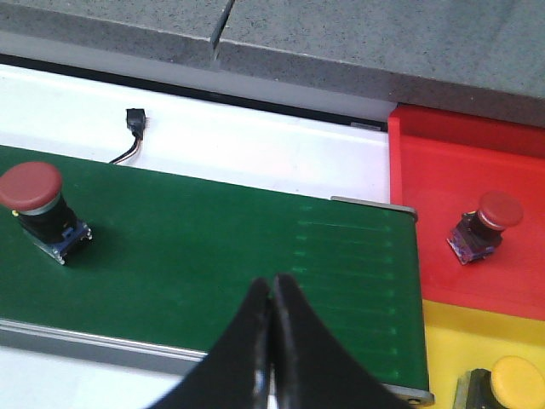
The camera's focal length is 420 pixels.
Question: What is the distance between the camera and the spot at pixel [365, 149]?
a: 0.174 m
b: 0.514 m
c: 0.299 m
Answer: b

Question: Would the spot at pixel [305, 221] be more than 0.6 m from the camera in this shot?
a: No
b: Yes
Answer: a

Question: Which object lies further away from the lens, the spot at pixel [255, 391] or the spot at pixel [169, 51]?
a: the spot at pixel [255, 391]
b: the spot at pixel [169, 51]
Answer: b

Question: What is the direct line distance between the spot at pixel [119, 192] and the spot at pixel [169, 51]?
a: 0.127 m
b: 0.198 m
Answer: b

Question: Tell me how far into the scene the spot at pixel [263, 333] sits, measured from the camera.
a: 0.084 m
b: 0.138 m
Answer: a

Question: Between the spot at pixel [305, 221] and the spot at pixel [161, 41], how far is it?
a: 1.992 m
b: 0.267 m
c: 0.522 m
d: 1.020 m
Answer: b

